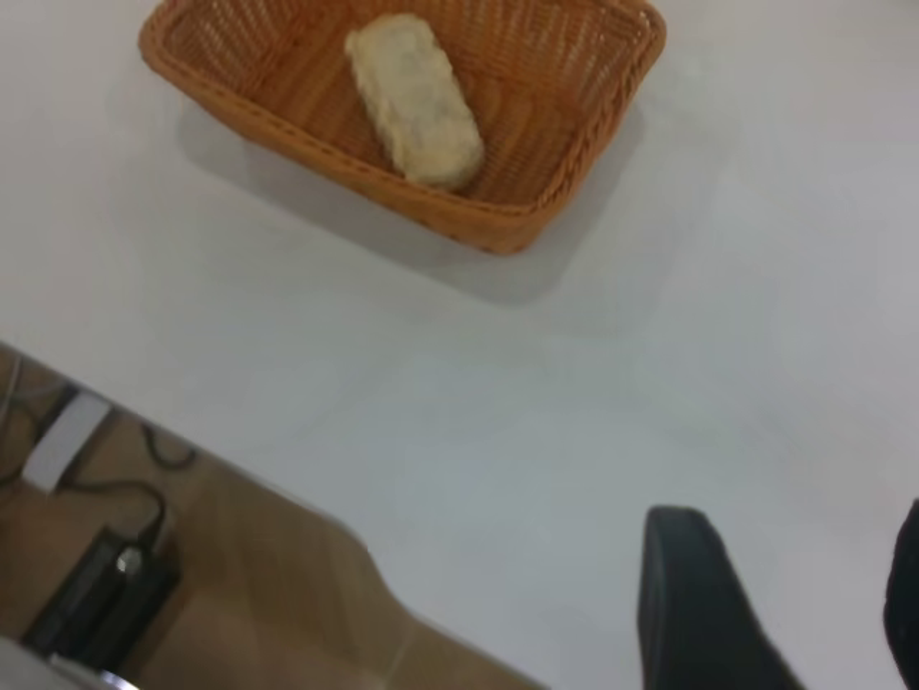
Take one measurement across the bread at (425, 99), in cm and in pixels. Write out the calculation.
Physical size ≈ 6.1 cm
Endpoints: (372, 122), (458, 85)
Size in the image = sqrt((458 - 372)^2 + (122 - 85)^2) = 94 px
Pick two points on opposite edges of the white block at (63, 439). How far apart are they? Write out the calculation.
Physical size ≈ 6.7 cm
Endpoints: (47, 428), (79, 451)
Size in the image = sqrt((79 - 47)^2 + (451 - 428)^2) = 39 px
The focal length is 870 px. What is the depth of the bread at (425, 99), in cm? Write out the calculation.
Distance = focal length * physical size / size in the image = 870 * 6.1 / 94 = 56.5 cm
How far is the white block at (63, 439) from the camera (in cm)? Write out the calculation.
Distance = focal length * physical size / size in the image = 870 * 6.7 / 39 = 149.5 cm
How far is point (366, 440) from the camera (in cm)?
53.1
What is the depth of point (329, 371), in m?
0.550
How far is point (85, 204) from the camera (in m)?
0.599
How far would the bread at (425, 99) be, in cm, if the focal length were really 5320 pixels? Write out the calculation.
Distance = focal length * physical size / size in the image = 5320 * 6.1 / 94 = 345.2 cm
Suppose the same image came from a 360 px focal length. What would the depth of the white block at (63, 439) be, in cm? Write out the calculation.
Distance = focal length * physical size / size in the image = 360 * 6.7 / 39 = 61.8 cm
